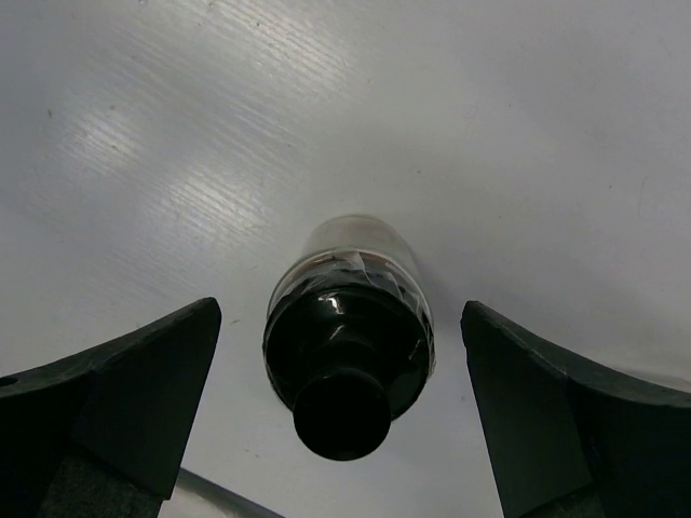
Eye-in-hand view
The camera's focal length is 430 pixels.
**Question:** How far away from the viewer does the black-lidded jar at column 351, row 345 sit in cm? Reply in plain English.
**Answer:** Somewhere near 10.5 cm.

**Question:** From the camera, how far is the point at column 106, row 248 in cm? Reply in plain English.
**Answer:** About 23.7 cm from the camera.

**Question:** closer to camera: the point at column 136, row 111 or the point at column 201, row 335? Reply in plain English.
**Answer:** It's the point at column 201, row 335.

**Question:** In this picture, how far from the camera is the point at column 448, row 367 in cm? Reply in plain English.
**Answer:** About 25.5 cm.

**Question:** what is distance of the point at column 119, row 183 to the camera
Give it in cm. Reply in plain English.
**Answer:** Depth: 22.7 cm.

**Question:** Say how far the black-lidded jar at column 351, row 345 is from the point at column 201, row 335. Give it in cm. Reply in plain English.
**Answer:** approx 5.5 cm

